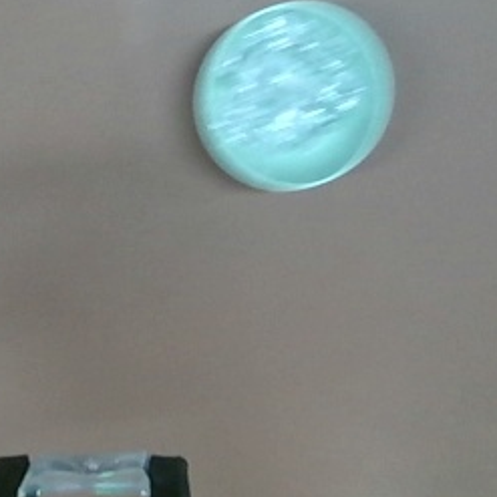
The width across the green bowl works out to 0.144 meters.
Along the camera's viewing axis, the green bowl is 0.580 meters out.
